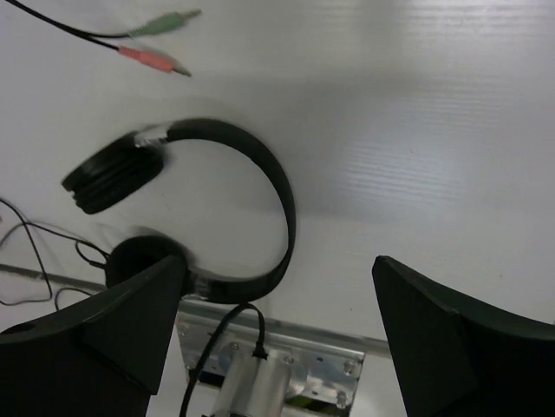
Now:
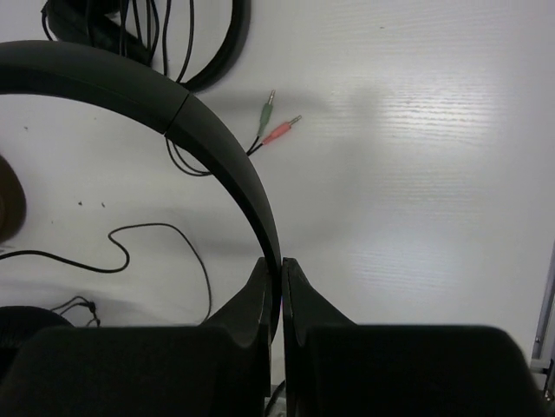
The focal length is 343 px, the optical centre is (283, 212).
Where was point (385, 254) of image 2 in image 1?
[386, 151]
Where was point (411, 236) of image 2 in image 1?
[431, 123]
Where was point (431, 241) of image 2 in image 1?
[462, 134]
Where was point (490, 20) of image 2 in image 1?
out of view
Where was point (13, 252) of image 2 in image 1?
out of view
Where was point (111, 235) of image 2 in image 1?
out of view
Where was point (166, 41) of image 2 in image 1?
out of view
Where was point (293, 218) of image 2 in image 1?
[247, 84]
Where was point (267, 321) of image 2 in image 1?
on the gripper
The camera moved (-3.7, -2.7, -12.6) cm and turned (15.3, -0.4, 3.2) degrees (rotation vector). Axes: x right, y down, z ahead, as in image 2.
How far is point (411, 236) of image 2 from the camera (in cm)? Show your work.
Match in image 1: (431, 123)
Lens distortion: small
Without the rotation = (431, 123) rotated by (-15.3, 0.4, -3.2) degrees = (426, 209)
Disparity in y = 209 - 236 = -27 px
Pixels from centre = 209 - 212 = -3 px
Depth = (focal length * move down - pixels from centre * move ahead) / disparity = (343 * (-2.7) - (-3) * (-12.6)) / (-27) = (-926.1 - 37.8) / (-27) = -963.9 / (-27) = 35.7 cm
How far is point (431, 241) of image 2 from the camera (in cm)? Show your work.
Match in image 1: (462, 134)
Lens distortion: small
Without the rotation = (462, 134) rotated by (-15.3, 0.4, -3.2) degrees = (458, 217)
Disparity in x = 458 - 431 = 27 px
Pixels from centre = 458 - 283 = 175 px
Depth = (focal length * move right - pixels from centre * move ahead) / disparity = (343 * (-3.7) - 175 * (-12.6)) / 27 = (-1269.1 - (-2205)) / 27 = 935.9 / 27 = 34.7 cm
